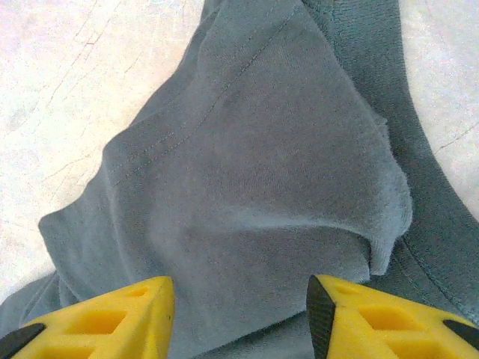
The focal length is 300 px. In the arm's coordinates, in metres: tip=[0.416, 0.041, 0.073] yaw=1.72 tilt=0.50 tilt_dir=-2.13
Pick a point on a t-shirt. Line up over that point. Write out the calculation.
T-shirt: pixel (262, 164)
Spot straight below the gripper: (273, 250)
Gap right in the image ~ -0.003 m
Gap up in the image ~ 0.037 m
Image right, in the arm's axes = (cos(yaw), sin(yaw)) = (cos(1.72), sin(1.72)) = (-0.149, 0.989)
Image up, in the arm's axes = (-sin(yaw), cos(yaw)) = (-0.989, -0.149)
Move = gap right * image right + gap up * image up = -0.003 * (-0.149, 0.989) + 0.037 * (-0.989, -0.149) = (-0.036, -0.008) m
Target = tip + move = (0.416, 0.041) + (-0.036, -0.008) = (0.380, 0.033) m
Length of the move = sqrt((-0.036)**2 + (-0.008)**2) = 0.037 m
Lined up to begin with (within 0.02 m)? 0.037 >= 0.02, so no
